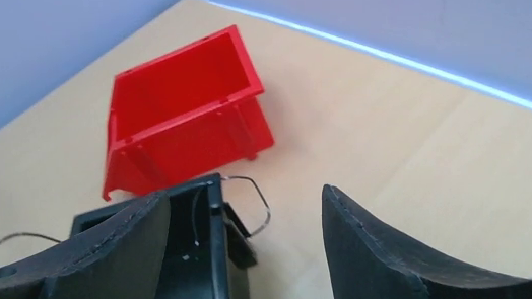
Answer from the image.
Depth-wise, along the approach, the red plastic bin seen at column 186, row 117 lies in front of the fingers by 0.156 metres.
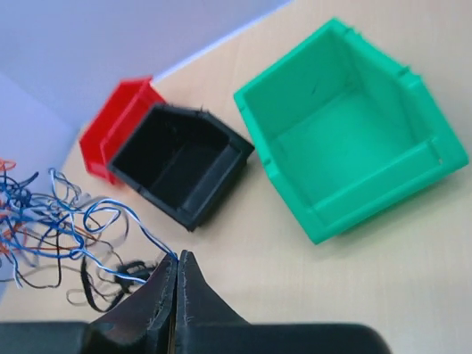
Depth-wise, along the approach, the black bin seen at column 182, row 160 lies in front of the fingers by 0.310 metres.
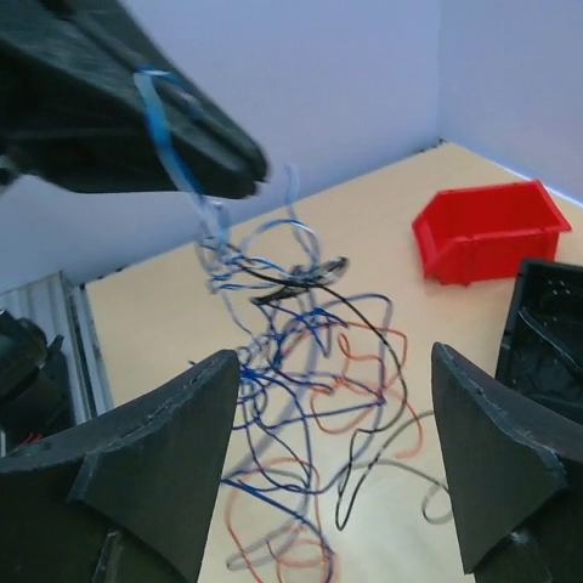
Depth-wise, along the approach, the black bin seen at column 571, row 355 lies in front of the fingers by 0.193 metres.
